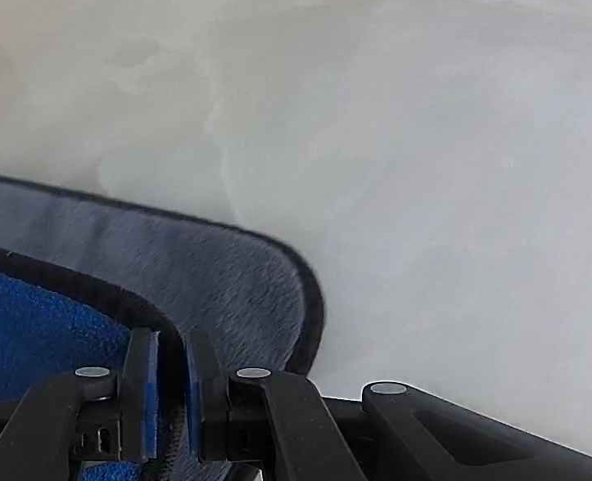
> Depth reading at the spot at <265, 415>?
A. 5 centimetres
B. 9 centimetres
C. 15 centimetres
D. 3 centimetres
B. 9 centimetres
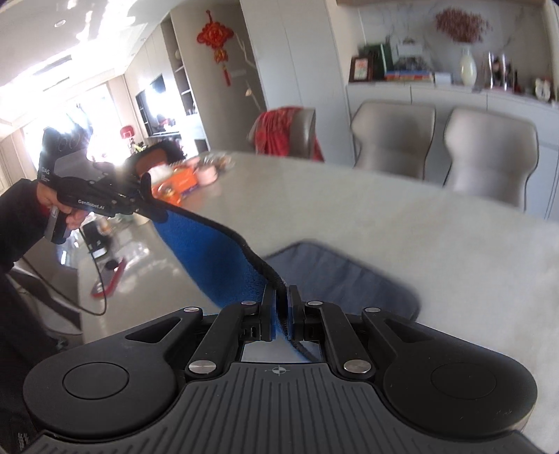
> Depth reading at the spot at <69, 186>?
A. 15 centimetres
B. 25 centimetres
C. 42 centimetres
B. 25 centimetres
